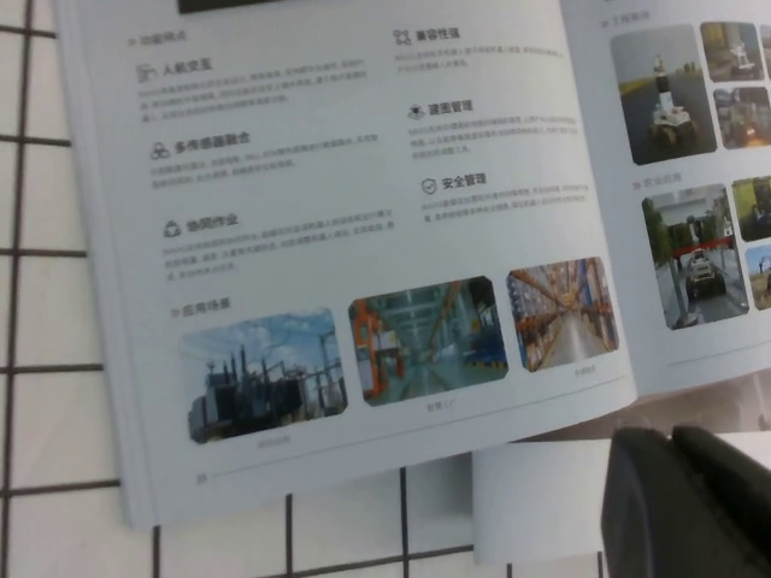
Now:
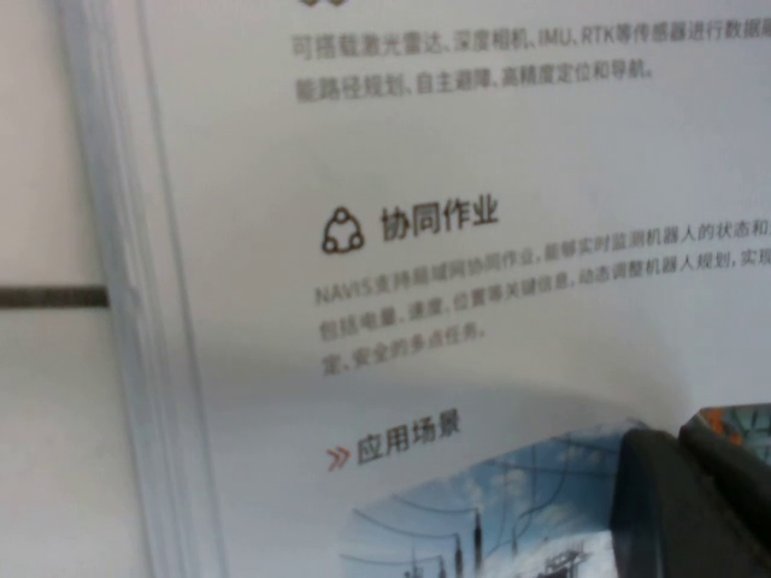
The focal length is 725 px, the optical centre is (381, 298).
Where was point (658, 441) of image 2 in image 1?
on the gripper
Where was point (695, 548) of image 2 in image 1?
on the gripper
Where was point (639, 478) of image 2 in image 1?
on the gripper
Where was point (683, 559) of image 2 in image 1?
on the gripper
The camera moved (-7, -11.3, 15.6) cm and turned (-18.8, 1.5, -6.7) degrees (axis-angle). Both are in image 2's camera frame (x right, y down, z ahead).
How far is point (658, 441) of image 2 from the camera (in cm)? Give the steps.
Same point in image 1: it moves with the camera, so can't triangulate
Estimated depth ≈ 10.4 cm
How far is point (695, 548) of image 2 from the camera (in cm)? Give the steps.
Same point in image 1: it moves with the camera, so can't triangulate
Estimated depth ≈ 7.7 cm
